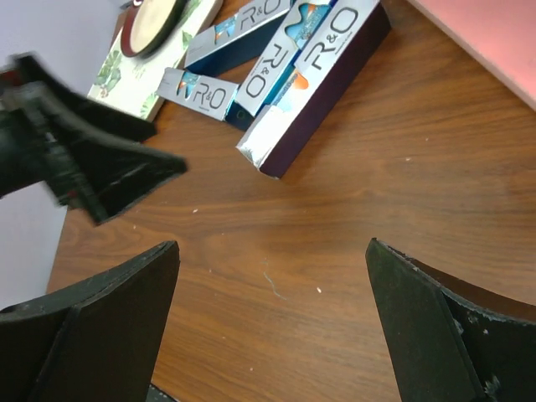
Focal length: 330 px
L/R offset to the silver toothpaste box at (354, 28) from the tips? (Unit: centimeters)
right: 7.3

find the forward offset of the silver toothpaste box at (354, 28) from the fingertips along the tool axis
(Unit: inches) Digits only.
9.0

